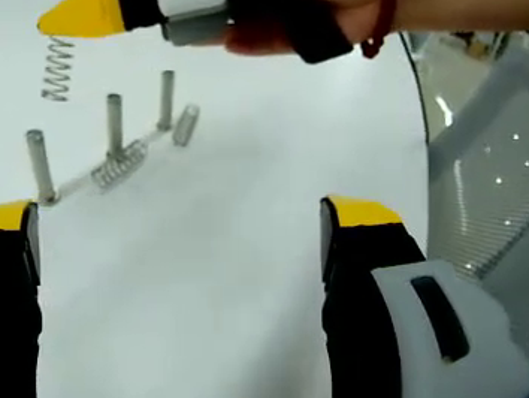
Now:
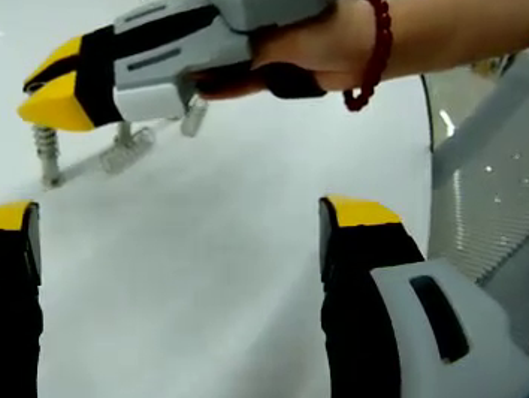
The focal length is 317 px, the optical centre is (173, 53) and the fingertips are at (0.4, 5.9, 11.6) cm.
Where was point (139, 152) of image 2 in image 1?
[132, 166]
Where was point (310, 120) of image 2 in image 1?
[305, 119]
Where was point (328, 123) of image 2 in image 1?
[323, 122]
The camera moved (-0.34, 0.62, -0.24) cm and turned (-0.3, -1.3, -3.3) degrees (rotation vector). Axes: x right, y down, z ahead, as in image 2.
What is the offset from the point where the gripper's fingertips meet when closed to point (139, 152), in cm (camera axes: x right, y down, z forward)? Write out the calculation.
In image 1: (132, 166)
Lens distortion: small
Without the rotation = (132, 166) rotated by (0.3, 1.3, 3.3) degrees = (133, 161)
Shift in y = 161 - 152 = 9 px, too small to triangulate
Estimated depth ~ 24.4 cm
Right of the camera ~ -2.7 cm
Down from the camera ~ 7.9 cm
Offset = (right, down, depth) - fingertips = (-2.7, 7.9, 24.4) - (0.4, 5.9, 11.6) = (-3.1, 2.0, 12.8) cm
Would the fingertips close on that exact spot? no
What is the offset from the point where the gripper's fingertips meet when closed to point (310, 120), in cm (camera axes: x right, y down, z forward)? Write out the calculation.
In image 1: (305, 119)
Lens distortion: too large to triangulate
Estimated depth ~ 32.1 cm
Right of the camera ~ 15.0 cm
Down from the camera ~ 7.3 cm
Offset = (right, down, depth) - fingertips = (15.0, 7.3, 32.1) - (0.4, 5.9, 11.6) = (14.6, 1.4, 20.5) cm
Would the fingertips close on that exact spot? no
